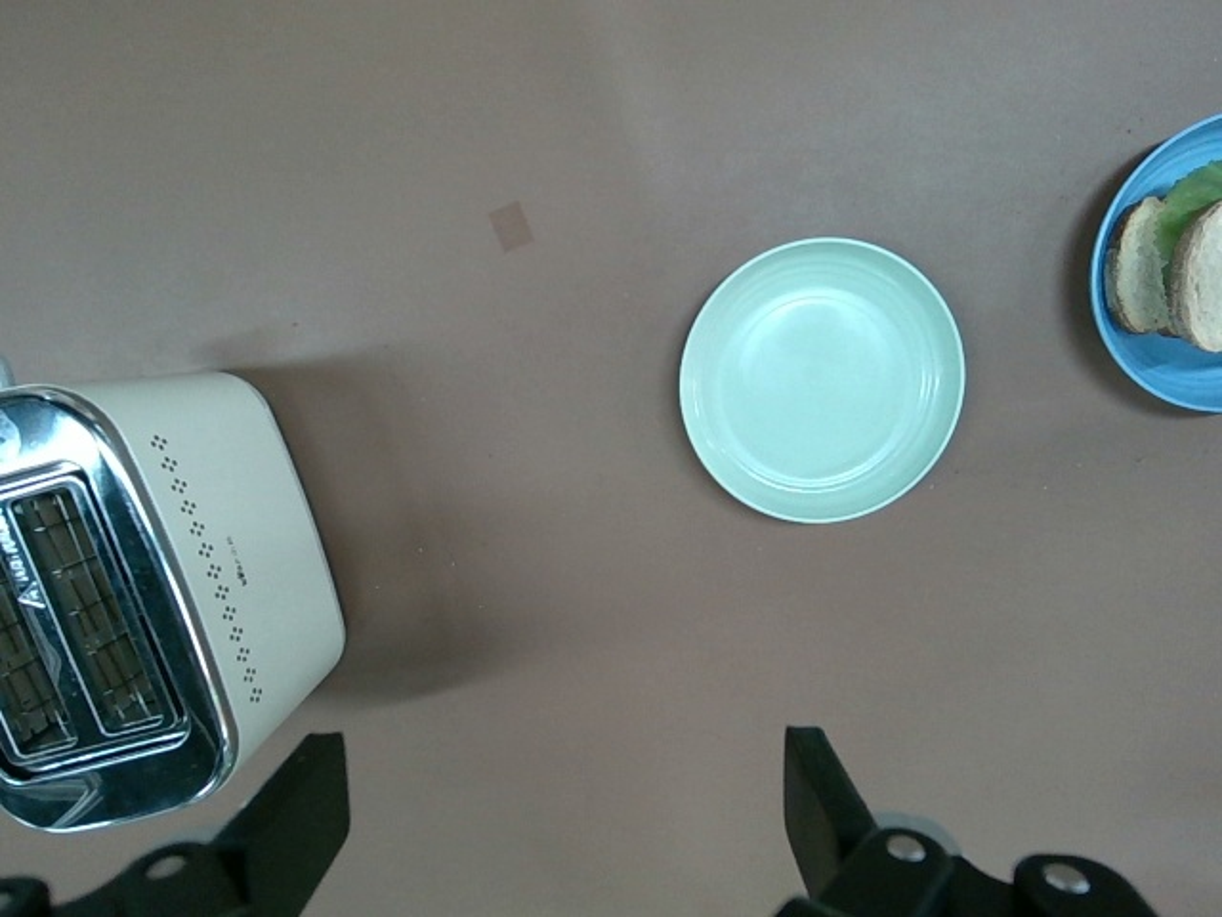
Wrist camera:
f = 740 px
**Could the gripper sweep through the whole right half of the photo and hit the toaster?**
No.

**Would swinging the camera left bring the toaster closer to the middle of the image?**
Yes.

